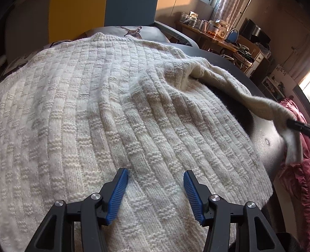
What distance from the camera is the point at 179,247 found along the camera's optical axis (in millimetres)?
73

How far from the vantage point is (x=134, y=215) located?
0.09m

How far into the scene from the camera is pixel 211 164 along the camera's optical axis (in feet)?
0.45

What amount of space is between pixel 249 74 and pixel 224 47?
1040 millimetres

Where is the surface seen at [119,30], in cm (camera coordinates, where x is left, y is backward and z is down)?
(19.7, -56.8, -54.7)

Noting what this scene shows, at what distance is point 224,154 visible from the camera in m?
0.15

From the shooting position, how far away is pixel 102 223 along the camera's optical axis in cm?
5.6

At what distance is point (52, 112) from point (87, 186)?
0.10m

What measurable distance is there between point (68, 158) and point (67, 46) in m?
0.31

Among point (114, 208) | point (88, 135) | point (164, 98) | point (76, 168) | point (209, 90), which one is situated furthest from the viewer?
point (209, 90)

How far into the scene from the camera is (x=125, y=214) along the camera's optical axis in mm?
86

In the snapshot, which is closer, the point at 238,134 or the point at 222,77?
the point at 238,134

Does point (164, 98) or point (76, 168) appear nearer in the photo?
point (76, 168)

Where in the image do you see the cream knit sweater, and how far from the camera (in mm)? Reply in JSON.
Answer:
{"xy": [105, 108], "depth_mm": 146}

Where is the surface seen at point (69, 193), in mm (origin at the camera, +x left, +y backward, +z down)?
(72, -81, 55)

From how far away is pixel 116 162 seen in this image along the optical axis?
0.12 meters

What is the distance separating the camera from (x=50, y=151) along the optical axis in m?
0.10

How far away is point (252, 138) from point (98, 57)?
0.37m
